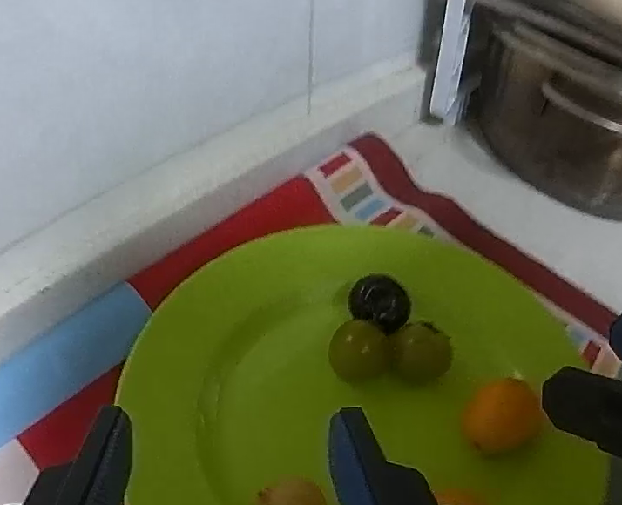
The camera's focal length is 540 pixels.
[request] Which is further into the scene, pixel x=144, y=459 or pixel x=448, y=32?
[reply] pixel x=448, y=32
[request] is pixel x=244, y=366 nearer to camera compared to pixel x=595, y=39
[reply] yes
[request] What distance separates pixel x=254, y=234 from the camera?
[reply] 0.296 meters
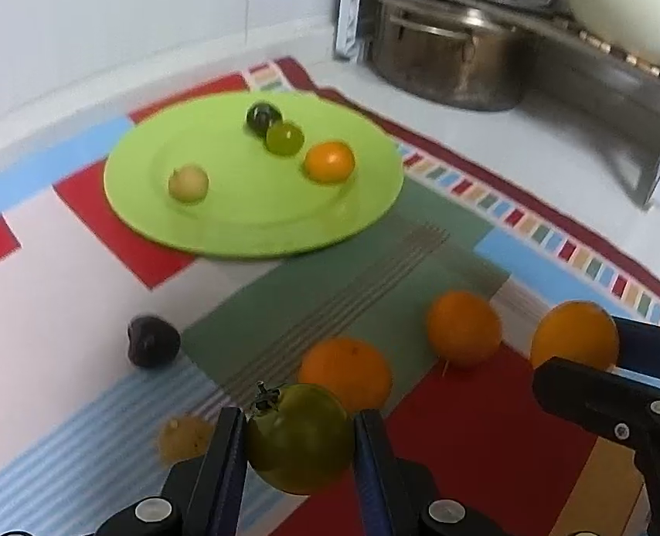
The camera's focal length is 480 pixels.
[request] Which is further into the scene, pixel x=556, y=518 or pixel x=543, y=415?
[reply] pixel x=543, y=415
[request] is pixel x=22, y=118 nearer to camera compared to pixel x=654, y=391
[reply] no
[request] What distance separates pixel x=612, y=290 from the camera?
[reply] 0.307 meters
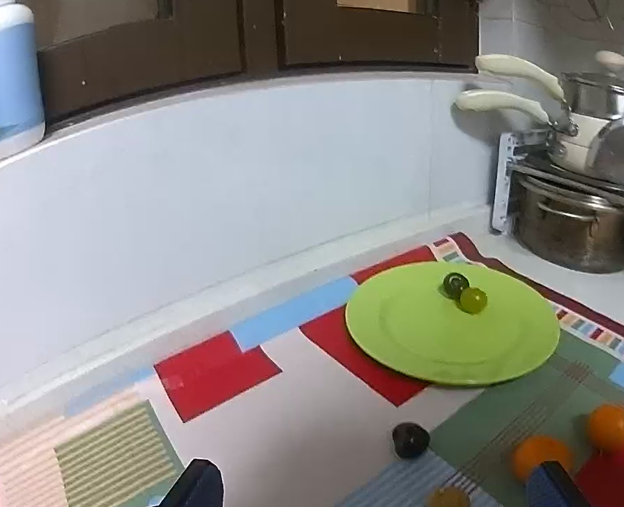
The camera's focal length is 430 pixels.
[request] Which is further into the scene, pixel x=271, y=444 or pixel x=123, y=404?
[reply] pixel x=123, y=404
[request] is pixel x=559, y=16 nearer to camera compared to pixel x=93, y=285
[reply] no
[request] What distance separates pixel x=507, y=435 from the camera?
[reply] 0.284 meters
